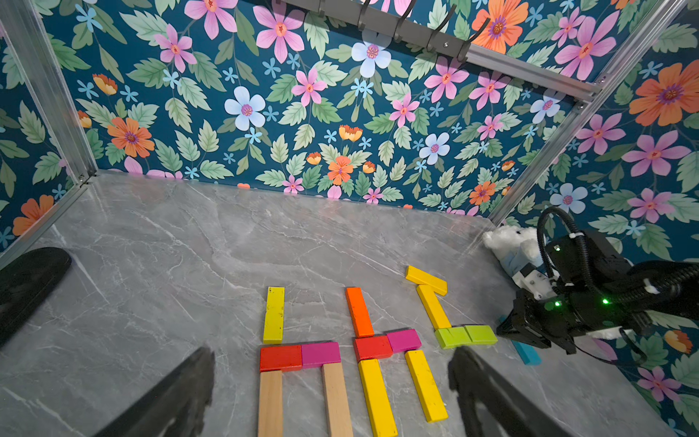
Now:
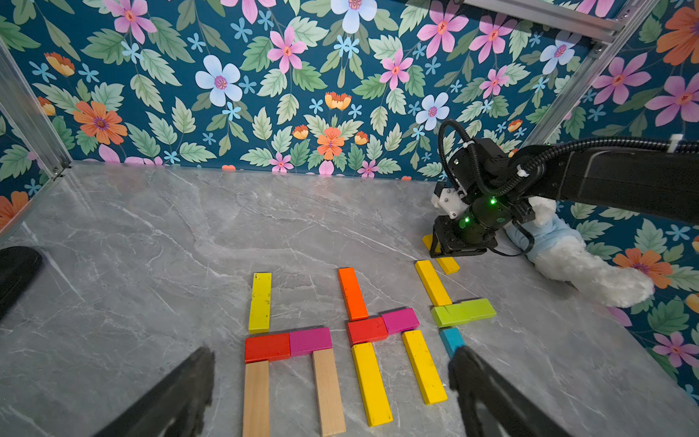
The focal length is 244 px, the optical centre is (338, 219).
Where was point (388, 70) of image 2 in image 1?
[397, 110]
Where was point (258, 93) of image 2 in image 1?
[279, 121]
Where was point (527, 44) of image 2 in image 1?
[519, 97]
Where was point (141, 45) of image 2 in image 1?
[181, 73]
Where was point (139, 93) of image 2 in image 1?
[172, 113]
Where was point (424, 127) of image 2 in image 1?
[426, 161]
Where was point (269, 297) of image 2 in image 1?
[282, 310]
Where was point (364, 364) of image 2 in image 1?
[370, 380]
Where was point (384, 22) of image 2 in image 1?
[396, 70]
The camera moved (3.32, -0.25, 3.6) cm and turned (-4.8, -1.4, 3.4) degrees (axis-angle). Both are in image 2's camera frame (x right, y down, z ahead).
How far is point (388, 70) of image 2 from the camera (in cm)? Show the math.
In image 1: (397, 110)
Lens distortion: small, but non-square pixels can throw off triangulation
Depth by eye ≈ 52.6 cm
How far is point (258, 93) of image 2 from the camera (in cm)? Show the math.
In image 1: (279, 121)
Lens distortion: small, but non-square pixels can throw off triangulation
Depth by eye ≈ 52.0 cm
